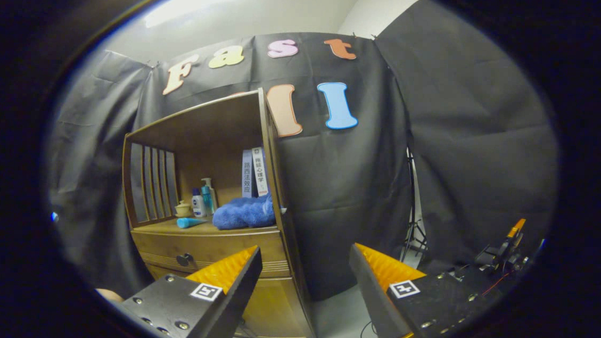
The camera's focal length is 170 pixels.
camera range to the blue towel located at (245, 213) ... 384 mm
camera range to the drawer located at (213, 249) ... 361 mm
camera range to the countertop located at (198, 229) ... 402 mm
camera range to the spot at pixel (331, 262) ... 763 mm
